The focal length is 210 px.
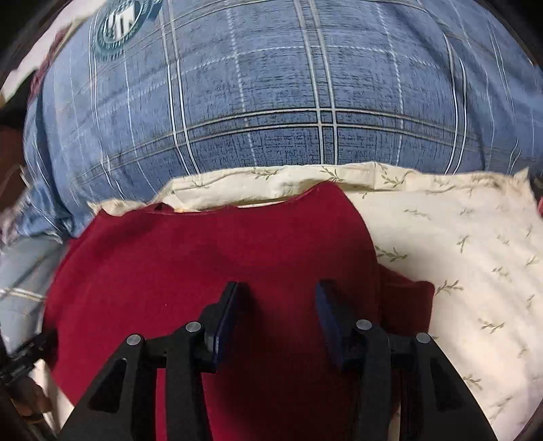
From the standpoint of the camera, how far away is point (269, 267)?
126 millimetres

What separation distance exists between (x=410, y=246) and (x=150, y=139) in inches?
11.43

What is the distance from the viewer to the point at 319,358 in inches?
3.32

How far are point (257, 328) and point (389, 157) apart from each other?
0.635 ft

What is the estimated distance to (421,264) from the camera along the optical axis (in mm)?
122

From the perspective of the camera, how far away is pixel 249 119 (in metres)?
0.18

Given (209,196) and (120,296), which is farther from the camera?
(209,196)

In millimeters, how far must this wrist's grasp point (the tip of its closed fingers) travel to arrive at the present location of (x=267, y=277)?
13

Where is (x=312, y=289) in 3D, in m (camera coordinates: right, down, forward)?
(0.020, 0.033, 0.111)

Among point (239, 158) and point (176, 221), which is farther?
point (239, 158)

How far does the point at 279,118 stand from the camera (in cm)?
17.9

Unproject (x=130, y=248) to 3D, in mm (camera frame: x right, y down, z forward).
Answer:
(-134, 17, 159)

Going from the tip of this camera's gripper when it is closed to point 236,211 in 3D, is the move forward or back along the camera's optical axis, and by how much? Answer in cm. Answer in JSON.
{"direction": "forward", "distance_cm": 3.8}

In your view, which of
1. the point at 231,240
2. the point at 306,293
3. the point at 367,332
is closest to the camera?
the point at 367,332

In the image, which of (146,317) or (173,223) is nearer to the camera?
(146,317)

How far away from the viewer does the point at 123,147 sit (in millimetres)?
212

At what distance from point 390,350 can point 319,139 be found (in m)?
0.18

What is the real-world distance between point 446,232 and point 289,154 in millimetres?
165

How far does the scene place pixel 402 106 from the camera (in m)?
0.14

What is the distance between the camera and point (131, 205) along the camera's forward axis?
262 mm

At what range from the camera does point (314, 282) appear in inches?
4.48

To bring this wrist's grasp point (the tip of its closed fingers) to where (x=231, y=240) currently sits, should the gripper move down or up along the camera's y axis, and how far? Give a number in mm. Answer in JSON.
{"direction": "up", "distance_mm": 29}

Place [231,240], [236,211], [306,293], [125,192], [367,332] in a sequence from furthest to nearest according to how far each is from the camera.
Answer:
[125,192] → [236,211] → [231,240] → [306,293] → [367,332]

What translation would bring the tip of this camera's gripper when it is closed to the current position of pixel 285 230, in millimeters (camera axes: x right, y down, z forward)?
(6, -36, 14)

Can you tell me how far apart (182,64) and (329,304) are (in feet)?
0.84

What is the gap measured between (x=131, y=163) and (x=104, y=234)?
0.11m

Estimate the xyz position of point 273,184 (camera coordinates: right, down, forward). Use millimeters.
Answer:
(-2, -43, 199)
